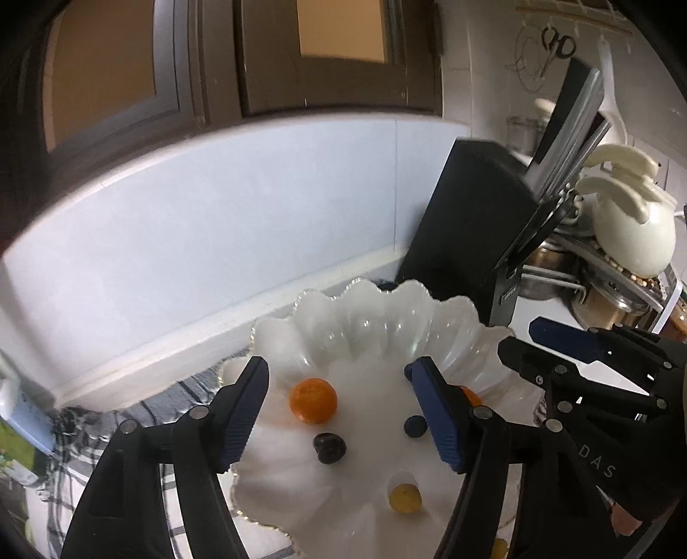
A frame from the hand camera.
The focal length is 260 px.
What's the depth to the spot at (354,510)?
15.9 cm.
Tell me how far into the scene the spot at (427,478) sits, measured from the camera.
17.7 cm.
Looking at this photo, would you say the spot at (559,341) is nearer to the camera than the spot at (451,360)? (yes/no)
Yes.
How far would I have to move to get from the spot at (257,289) to the spot at (427,478) in a straight line?
27.3 cm.
In three-dimensional space, how far apart are the spot at (354,510) and the spot at (559,341)?
19.5 cm.
